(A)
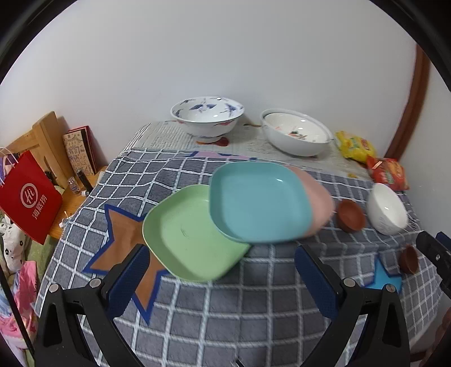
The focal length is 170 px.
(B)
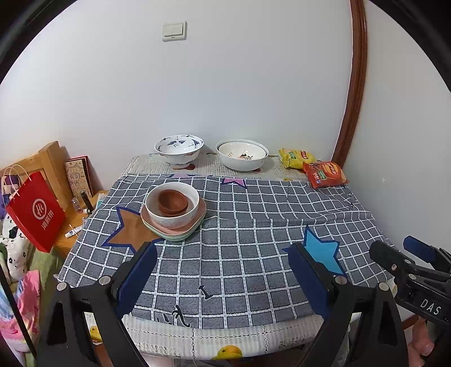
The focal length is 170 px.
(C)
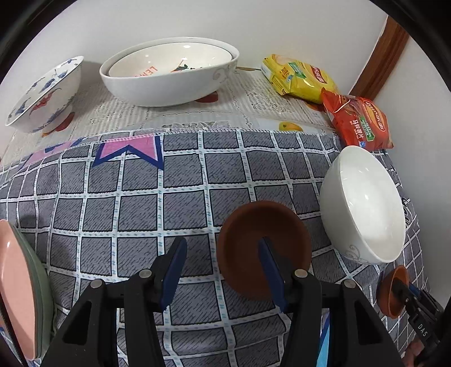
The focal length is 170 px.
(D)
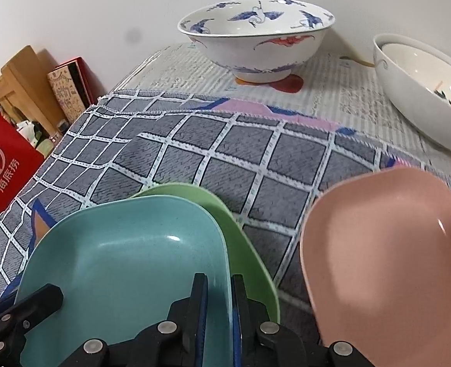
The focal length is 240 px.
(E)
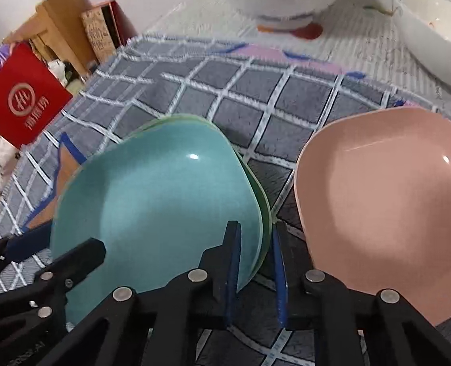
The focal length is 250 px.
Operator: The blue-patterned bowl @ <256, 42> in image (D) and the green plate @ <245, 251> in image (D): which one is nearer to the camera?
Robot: green plate
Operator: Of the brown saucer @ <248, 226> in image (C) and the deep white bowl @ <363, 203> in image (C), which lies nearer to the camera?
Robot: brown saucer
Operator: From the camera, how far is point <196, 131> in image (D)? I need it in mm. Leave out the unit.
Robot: 203
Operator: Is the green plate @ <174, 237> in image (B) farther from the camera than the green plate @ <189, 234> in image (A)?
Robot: yes
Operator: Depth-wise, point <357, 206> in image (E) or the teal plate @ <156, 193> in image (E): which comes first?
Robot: point <357, 206> in image (E)
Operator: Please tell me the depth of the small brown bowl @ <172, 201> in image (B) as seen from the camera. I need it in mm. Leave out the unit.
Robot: 398
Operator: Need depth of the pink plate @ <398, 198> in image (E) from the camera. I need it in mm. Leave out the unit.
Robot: 131
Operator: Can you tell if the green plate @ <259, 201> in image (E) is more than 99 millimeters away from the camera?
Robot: yes
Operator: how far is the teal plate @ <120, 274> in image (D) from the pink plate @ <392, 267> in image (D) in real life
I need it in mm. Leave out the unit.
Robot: 179
